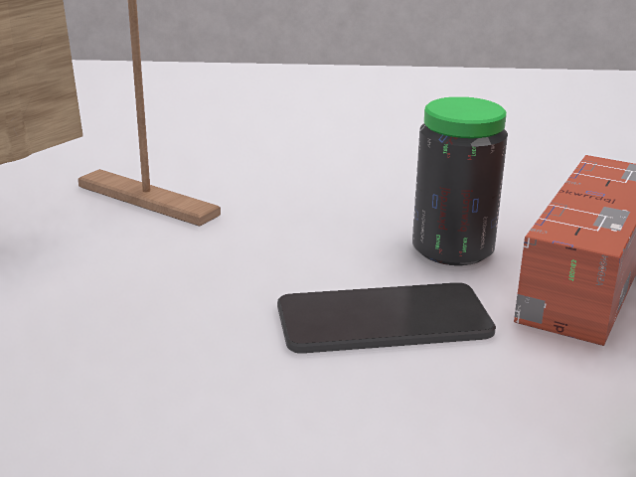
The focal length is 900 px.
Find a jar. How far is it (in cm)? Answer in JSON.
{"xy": [459, 180], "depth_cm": 72.8}
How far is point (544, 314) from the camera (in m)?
0.67
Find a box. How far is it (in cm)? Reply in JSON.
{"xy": [581, 253], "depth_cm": 63.8}
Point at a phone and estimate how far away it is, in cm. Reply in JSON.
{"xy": [383, 317], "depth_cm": 67.5}
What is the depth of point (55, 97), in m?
0.73
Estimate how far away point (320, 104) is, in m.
1.16
